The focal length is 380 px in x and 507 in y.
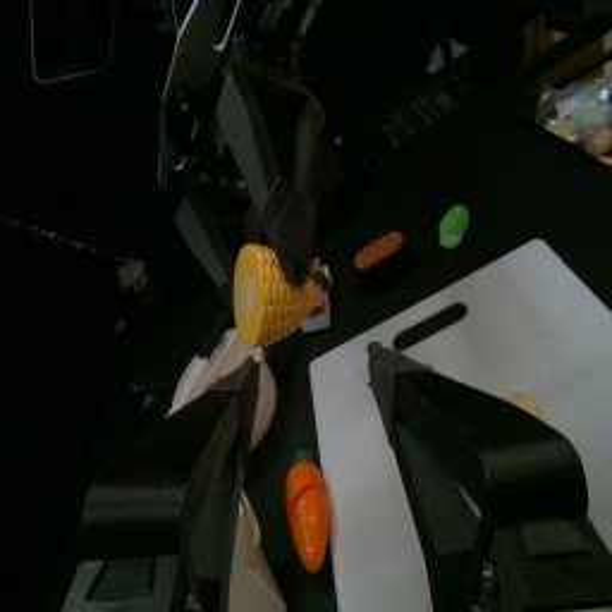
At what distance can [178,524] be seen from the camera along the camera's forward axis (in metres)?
0.07

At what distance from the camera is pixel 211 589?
0.318ft

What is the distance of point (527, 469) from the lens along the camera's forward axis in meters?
0.07

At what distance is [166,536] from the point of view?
2.71 inches

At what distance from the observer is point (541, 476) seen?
0.235ft
